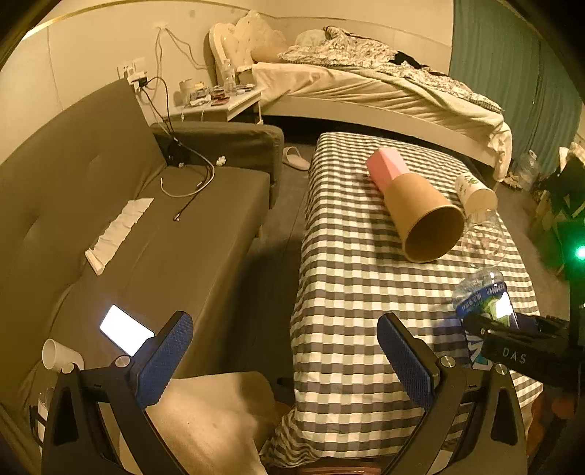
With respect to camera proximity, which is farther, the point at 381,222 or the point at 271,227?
the point at 271,227

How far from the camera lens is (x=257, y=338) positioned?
702 mm

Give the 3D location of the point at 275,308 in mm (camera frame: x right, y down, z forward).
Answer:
(-30, 202, 769)

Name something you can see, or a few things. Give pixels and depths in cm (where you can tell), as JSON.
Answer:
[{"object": "lit phone", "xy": [125, 328], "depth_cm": 38.4}, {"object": "folded white cloth", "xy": [116, 230], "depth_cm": 57.3}, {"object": "grey sofa", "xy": [110, 182], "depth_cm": 57.5}, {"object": "bed", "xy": [365, 88], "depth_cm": 100.4}, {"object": "cup", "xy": [482, 240]}]

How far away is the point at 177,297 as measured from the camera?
45.5 centimetres

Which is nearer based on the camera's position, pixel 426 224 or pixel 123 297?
pixel 426 224

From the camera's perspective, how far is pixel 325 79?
1.03 metres

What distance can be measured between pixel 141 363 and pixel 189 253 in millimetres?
502

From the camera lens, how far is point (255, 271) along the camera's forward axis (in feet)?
2.79

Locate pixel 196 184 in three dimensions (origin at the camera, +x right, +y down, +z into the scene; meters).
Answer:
(-0.296, -0.221, 0.697)

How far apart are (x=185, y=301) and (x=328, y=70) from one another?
4.568 ft

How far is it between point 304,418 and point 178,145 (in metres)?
0.92

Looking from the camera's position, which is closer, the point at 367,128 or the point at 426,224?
the point at 426,224

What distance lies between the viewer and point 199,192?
2.204ft

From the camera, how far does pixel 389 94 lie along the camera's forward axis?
38.75 inches

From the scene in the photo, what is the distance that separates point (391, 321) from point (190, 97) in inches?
46.18

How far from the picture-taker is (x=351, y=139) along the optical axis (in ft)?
1.49

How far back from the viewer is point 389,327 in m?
0.09
